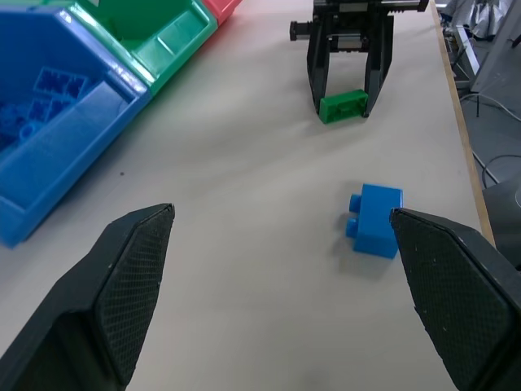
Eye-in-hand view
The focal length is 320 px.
Prompt: Quick check: the green block at <348, 105> wider than 1.3 in?
Response: No.

Prompt: How long is the green block at <348, 105> physically?
Response: 1.3 in.

Prompt: Report the depth value at the green block at <348, 105>.
Response: 8.7 in.

